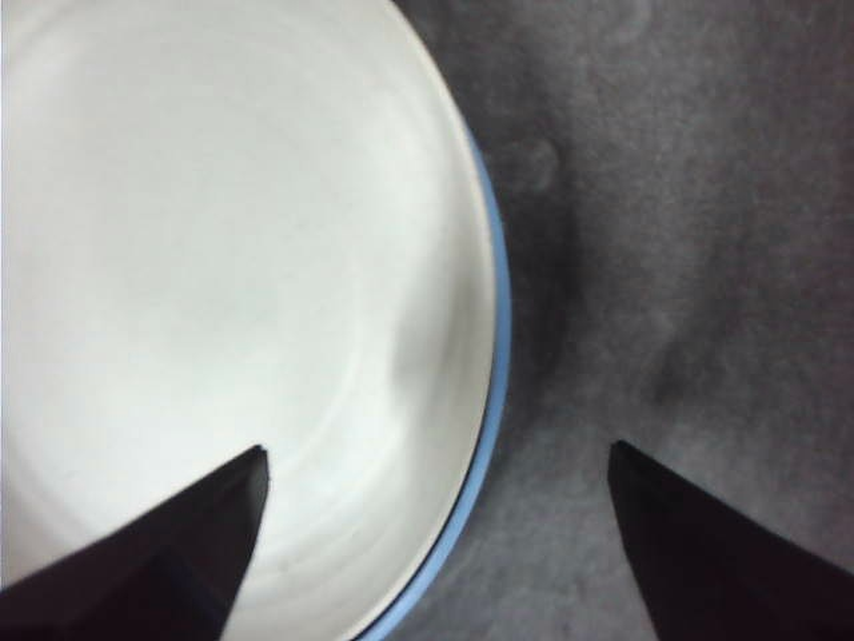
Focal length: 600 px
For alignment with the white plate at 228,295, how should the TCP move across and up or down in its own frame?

Shift 6.2 centimetres left and 1.5 centimetres up.

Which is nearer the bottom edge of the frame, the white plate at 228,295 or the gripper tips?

The gripper tips are nearer the bottom of the frame than the white plate at 228,295.

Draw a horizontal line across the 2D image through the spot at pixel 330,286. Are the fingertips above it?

No.

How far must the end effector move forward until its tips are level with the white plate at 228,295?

6.2 centimetres along the approach axis.

